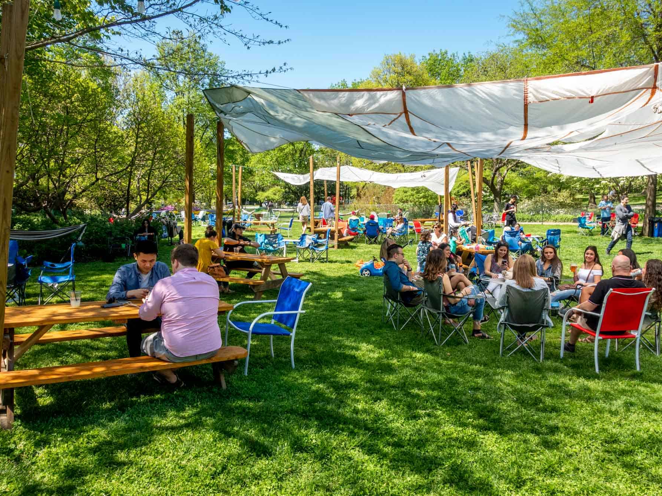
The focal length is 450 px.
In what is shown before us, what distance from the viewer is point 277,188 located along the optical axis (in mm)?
43793

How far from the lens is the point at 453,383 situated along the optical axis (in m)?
4.24

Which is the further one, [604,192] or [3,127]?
[604,192]

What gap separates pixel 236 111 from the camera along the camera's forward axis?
497 centimetres

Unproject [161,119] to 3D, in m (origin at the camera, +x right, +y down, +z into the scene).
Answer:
(-5.79, -4.39, 15.21)

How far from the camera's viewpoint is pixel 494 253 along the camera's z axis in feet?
23.1

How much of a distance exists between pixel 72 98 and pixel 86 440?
1121 cm

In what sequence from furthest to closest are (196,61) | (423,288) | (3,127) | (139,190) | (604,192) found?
(604,192), (139,190), (196,61), (423,288), (3,127)

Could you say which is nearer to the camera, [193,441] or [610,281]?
[193,441]

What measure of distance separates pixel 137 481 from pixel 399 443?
1.73 metres

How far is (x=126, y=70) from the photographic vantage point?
699 centimetres

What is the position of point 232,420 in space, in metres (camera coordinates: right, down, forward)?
(-0.75, 1.32, 3.40)

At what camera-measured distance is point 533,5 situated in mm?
18782

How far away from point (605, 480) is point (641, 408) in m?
1.31

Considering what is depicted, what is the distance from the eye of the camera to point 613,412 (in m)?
3.67

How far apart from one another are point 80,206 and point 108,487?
18.4 metres

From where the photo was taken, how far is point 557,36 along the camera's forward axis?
1727 cm

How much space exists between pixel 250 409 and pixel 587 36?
60.0ft

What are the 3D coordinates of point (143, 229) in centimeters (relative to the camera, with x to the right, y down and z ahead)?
(-572, -58, 1360)

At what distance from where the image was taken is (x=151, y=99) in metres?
15.4

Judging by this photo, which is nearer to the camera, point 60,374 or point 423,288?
point 60,374

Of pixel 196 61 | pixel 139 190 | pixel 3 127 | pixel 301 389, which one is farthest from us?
pixel 139 190

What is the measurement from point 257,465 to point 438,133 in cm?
327
